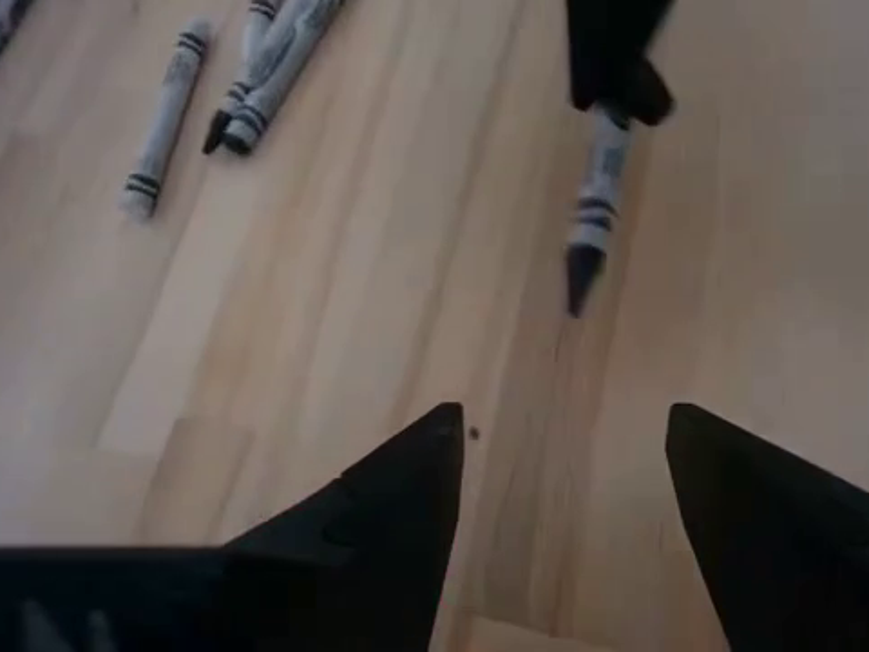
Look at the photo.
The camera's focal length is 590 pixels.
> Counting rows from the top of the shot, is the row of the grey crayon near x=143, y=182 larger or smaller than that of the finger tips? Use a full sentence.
The row number is smaller for the grey crayon near x=143, y=182.
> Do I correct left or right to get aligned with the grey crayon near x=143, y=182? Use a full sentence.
To bring the tool in line with the grey crayon near x=143, y=182, nudge it left.
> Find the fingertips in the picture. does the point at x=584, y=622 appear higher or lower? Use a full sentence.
In the picture, the point at x=584, y=622 appears lower than the fingertips.
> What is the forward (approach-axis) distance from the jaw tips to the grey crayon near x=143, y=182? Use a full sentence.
Depth-wise, along the approach, the grey crayon near x=143, y=182 lies in front of the fingers by 99 mm.
